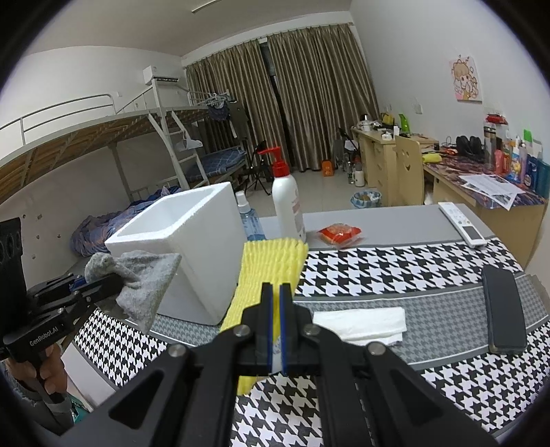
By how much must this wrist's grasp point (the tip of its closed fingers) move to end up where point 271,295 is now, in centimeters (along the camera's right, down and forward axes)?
(-0.3, -0.5, -2.2)

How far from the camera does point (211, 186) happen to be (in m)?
0.35

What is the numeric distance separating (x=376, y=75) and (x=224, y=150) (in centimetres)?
297.5

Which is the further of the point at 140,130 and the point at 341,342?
the point at 140,130

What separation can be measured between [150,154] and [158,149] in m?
0.20

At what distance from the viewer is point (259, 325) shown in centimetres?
8.3

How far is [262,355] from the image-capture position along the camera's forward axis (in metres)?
0.07

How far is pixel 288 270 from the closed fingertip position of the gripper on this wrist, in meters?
0.02

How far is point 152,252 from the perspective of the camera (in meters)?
0.22

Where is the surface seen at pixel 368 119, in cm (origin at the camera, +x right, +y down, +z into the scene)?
(147.8, -183.2, 275.8)

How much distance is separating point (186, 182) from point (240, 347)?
1974 mm

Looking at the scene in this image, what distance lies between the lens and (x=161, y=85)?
257.2cm

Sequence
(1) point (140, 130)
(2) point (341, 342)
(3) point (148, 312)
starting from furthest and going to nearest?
(1) point (140, 130), (3) point (148, 312), (2) point (341, 342)

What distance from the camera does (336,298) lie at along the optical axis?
0.29 meters

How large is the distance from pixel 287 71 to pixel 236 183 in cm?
220.2

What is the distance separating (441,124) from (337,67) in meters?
2.44

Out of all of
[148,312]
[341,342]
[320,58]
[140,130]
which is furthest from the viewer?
[320,58]

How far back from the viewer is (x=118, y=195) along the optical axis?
2059mm

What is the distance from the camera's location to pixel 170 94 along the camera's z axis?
111.66 inches

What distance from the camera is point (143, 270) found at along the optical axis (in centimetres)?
16.7

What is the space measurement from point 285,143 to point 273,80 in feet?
4.22

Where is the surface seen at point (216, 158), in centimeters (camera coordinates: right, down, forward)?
(-103.1, -131.3, 340.2)

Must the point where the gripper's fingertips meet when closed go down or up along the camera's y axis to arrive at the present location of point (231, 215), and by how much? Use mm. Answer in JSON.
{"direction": "up", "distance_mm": 68}

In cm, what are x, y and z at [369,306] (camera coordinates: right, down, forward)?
(12.9, 9.9, 25.7)

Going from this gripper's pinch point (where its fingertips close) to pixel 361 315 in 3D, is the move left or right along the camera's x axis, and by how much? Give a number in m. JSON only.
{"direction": "right", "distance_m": 0.105}

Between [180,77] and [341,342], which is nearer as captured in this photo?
[341,342]

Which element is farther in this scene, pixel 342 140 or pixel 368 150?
pixel 342 140
